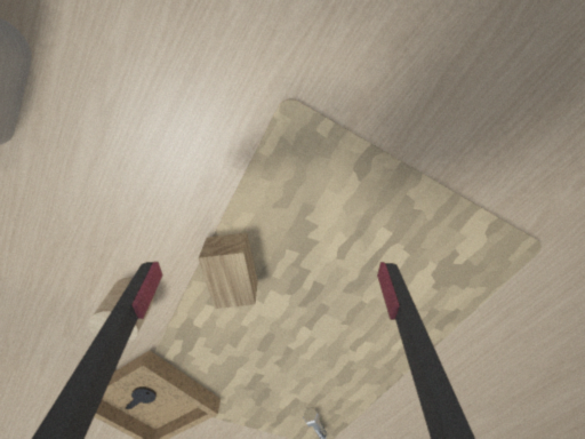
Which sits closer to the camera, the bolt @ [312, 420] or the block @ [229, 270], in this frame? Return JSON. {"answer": "block"}
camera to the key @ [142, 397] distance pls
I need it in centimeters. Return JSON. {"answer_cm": 31.8}
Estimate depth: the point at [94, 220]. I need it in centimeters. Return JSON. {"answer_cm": 22.9}
